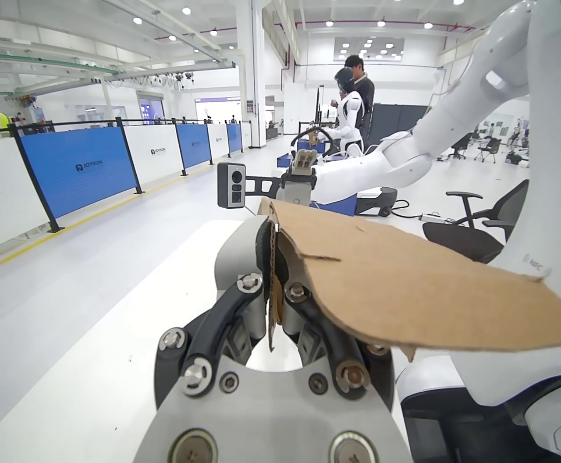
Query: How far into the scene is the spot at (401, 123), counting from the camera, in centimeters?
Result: 453.2 centimeters.
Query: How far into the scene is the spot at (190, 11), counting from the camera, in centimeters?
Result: 465.8 centimeters.
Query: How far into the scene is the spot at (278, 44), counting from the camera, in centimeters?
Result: 638.5 centimeters.
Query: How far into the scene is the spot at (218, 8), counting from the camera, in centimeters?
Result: 477.4 centimeters.
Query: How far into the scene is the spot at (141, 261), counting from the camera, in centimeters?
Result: 181.9 centimeters.
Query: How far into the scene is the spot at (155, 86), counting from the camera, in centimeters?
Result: 572.8 centimeters.
